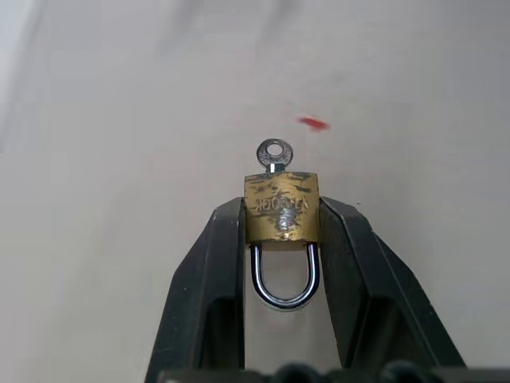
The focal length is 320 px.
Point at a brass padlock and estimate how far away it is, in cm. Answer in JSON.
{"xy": [281, 210], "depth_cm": 9.1}
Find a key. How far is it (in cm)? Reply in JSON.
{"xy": [273, 153], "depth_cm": 11.8}
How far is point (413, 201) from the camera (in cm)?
11.2
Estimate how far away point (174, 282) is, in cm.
6.8
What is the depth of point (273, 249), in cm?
9.7
